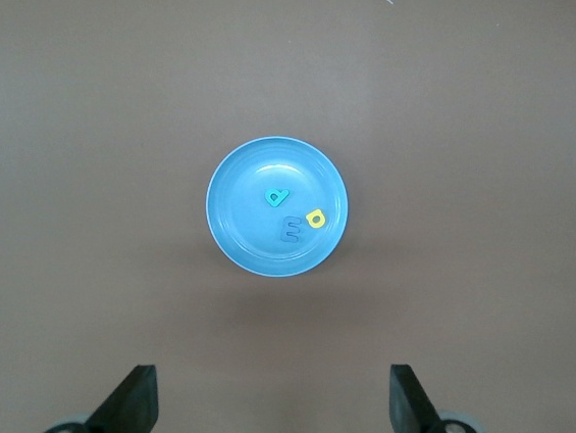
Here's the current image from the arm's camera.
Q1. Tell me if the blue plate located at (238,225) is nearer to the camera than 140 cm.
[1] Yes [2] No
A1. 1

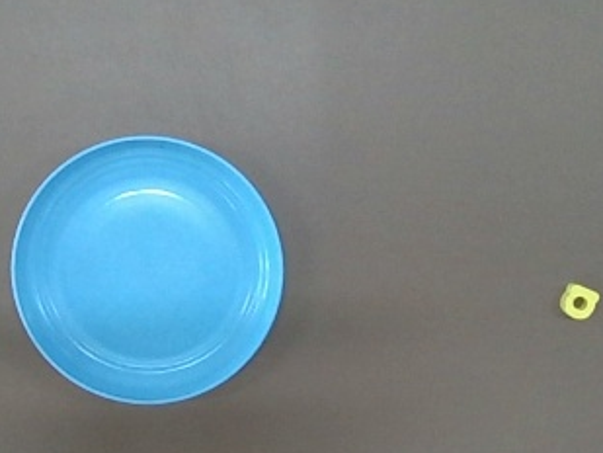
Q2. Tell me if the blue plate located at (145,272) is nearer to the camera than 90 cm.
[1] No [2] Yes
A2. 2

